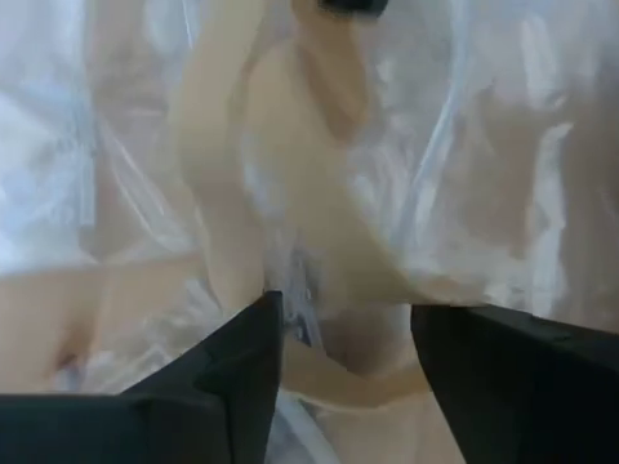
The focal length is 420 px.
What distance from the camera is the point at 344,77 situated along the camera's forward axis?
12.8cm

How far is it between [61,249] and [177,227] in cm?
3.0

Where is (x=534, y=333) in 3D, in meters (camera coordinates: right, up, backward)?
(0.038, -0.017, -0.071)

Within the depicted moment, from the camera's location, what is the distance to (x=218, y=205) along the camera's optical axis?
117 mm

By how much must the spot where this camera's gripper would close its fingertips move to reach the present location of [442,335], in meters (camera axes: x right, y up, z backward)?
(0.018, -0.003, 0.021)

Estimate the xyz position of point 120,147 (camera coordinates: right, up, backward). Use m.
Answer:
(-0.052, 0.023, -0.115)

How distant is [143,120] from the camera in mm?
117

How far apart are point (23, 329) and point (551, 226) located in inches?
6.20

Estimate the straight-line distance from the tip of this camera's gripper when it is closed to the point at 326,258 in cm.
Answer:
1.7

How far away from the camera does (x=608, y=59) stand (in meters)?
0.150

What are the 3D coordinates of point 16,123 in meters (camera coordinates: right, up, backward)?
(-0.079, 0.029, -0.112)

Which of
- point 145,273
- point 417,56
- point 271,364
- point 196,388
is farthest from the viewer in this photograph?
point 417,56

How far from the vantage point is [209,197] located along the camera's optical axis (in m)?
0.117

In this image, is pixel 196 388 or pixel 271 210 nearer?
pixel 196 388

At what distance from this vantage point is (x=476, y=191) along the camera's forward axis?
13.3 centimetres

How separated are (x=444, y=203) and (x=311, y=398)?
7.0 centimetres

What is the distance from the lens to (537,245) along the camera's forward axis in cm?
13.4

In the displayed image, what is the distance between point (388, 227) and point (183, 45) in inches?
3.17

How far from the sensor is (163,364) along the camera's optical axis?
0.109 meters

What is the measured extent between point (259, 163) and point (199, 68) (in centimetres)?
3.3

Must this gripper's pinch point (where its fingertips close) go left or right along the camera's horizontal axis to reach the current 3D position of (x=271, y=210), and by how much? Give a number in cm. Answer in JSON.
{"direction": "left", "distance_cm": 2.1}

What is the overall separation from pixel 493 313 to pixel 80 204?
0.106m

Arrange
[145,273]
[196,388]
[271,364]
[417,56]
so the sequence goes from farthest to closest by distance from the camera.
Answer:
1. [417,56]
2. [145,273]
3. [271,364]
4. [196,388]

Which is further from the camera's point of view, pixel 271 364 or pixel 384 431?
pixel 384 431

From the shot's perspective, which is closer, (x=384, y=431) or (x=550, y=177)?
(x=384, y=431)

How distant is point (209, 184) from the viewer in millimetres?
118

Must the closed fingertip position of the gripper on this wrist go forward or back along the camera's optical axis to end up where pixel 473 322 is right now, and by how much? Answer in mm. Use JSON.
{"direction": "back", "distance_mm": 28}
